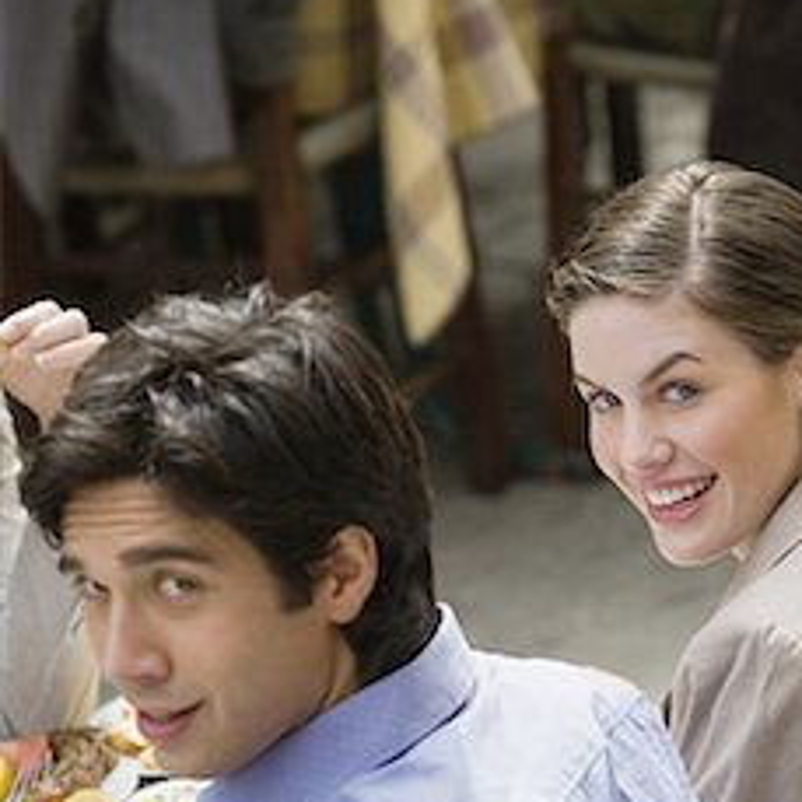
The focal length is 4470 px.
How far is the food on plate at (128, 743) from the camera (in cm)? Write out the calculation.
Edge pixels: (105, 703), (155, 778)
True span ~ 7.8 cm
Apparent span = sqrt((155 - 105)**2 + (778 - 703)**2) = 90 px
Depth = focal length * true span / apparent span = 4470 * 7.8 / 90 = 387.4 cm
